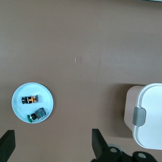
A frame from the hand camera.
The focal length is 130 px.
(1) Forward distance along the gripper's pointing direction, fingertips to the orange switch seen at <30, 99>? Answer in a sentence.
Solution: Ignoring sideways offset, the orange switch seen at <30, 99> is ahead of the fingertips along the gripper's pointing direction by 39.9 cm.
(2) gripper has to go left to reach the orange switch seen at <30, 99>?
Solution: yes
